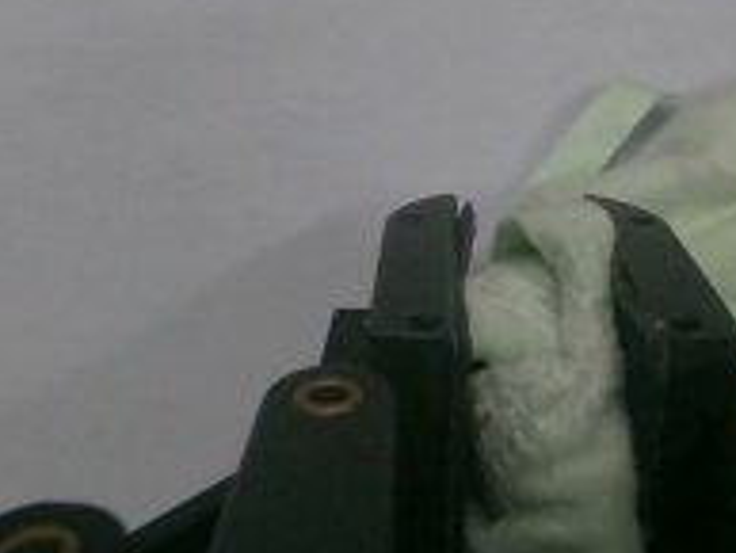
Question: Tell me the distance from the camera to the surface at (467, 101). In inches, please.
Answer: 5.2 inches

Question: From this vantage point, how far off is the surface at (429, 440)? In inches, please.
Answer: 2.9 inches

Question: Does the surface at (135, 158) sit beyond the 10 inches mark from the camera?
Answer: no

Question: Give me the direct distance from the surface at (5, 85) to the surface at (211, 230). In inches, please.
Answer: 1.6 inches

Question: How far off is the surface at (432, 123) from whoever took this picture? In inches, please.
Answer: 5.1 inches

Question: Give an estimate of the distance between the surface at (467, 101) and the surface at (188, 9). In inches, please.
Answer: 1.9 inches

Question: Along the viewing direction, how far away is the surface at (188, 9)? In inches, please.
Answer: 5.4 inches

